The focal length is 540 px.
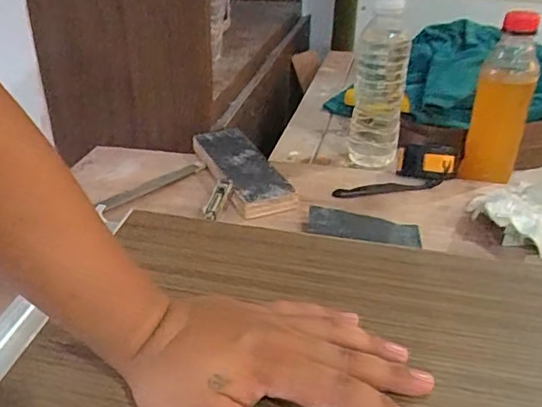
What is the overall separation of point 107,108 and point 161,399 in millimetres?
598

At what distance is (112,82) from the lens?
76.5 cm

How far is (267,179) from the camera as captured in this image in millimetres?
563

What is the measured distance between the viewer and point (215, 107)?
747 millimetres

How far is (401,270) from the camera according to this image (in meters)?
0.421

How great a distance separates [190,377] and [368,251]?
0.670 feet

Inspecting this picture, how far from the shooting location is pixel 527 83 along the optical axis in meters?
0.548

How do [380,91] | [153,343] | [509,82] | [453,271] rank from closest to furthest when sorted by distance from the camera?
[153,343] < [453,271] < [509,82] < [380,91]

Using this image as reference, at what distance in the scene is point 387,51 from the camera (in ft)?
1.915

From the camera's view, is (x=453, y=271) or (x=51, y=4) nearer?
(x=453, y=271)

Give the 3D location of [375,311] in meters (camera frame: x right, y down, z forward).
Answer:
(0.072, 0.075, 0.386)

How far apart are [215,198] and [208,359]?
250mm

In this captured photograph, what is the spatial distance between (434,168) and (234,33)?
549 millimetres

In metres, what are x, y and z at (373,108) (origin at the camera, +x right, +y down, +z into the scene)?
(0.117, -0.110, 0.639)

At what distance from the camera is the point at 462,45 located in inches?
27.86

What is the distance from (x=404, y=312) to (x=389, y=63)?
12.12 inches

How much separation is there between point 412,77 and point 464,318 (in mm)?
408

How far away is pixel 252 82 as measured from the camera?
35.82 inches

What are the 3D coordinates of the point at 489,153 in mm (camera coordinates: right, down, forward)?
(230, -54, 600)

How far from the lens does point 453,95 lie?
2.161 feet

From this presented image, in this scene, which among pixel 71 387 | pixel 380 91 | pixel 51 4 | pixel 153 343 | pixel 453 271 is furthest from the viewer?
pixel 51 4

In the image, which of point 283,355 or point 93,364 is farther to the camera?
point 93,364

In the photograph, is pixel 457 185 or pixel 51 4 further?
pixel 51 4
